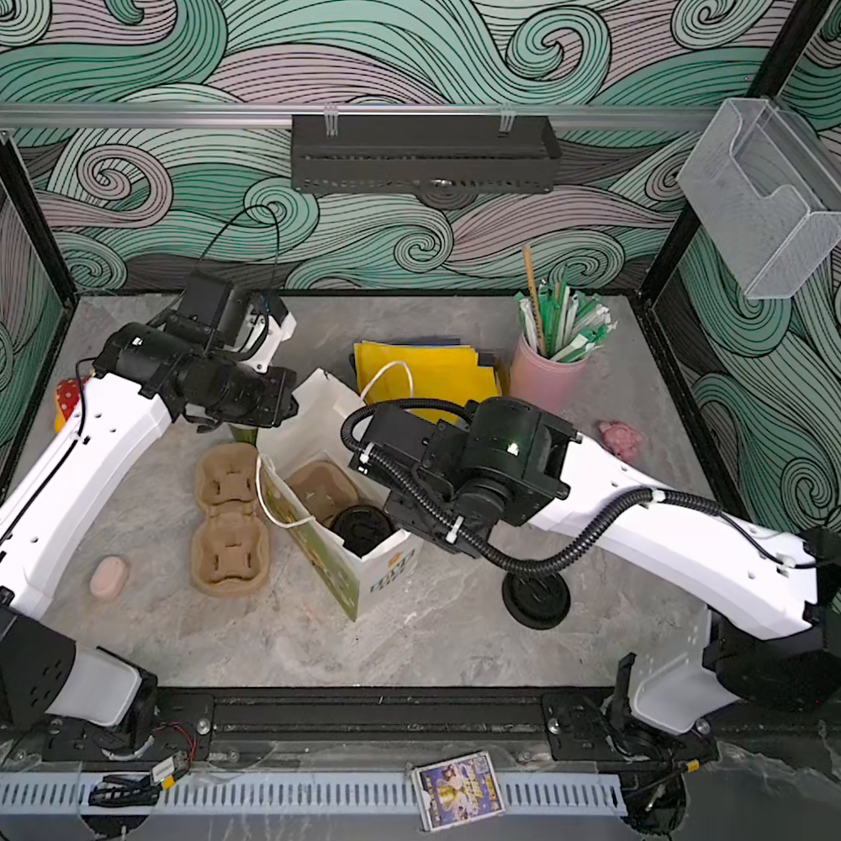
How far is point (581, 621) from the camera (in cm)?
83.5
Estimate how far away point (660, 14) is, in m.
0.870
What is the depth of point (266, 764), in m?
0.727
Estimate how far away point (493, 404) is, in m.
0.458
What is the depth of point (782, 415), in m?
0.921
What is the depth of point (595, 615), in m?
0.836
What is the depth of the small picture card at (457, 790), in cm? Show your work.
Edge pixels: (416, 802), (498, 779)
True size ≈ 9.7 cm
Apparent size = √((498 − 416)² + (802 − 779)²) = 85 px
Focal length ≈ 610 px
Depth = focal length × true size / apparent size = 610 × 9.7 / 85 = 69.6 cm
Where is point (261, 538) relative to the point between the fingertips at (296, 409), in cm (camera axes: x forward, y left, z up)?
9.5, 5.5, -19.0
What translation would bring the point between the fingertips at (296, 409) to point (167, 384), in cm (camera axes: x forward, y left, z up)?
-25.1, 9.1, 4.8
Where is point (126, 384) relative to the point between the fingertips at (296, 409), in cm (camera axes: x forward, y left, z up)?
-25.8, 12.3, 4.8
